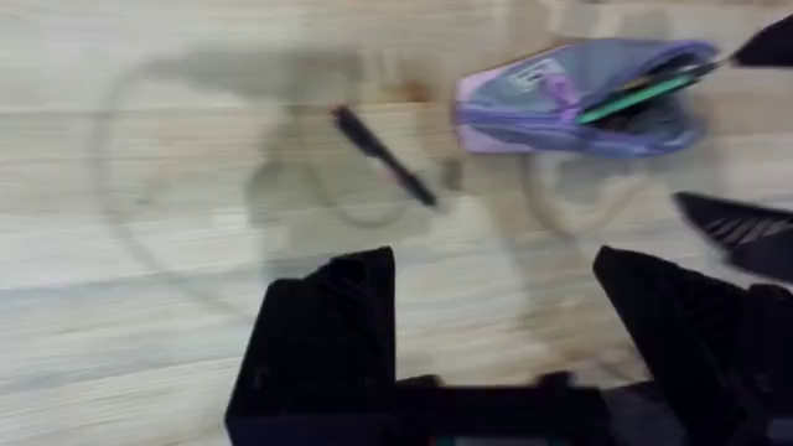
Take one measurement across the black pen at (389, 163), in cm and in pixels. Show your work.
Physical size ≈ 12.9 cm
Opposite edges: (333, 108), (432, 206)
Size in pixels = √((432 - 333)² + (206 - 108)²) = 139 px
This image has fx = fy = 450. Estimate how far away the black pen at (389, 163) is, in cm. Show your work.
Depth = focal length × physical size / size in pixels = 450 × 12.9 / 139 = 41.8 cm
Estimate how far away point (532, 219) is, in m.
0.481
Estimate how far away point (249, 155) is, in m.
0.386
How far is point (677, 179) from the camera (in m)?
0.521
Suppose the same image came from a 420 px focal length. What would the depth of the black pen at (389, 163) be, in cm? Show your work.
Depth = focal length × physical size / size in pixels = 420 × 12.9 / 139 = 39.0 cm
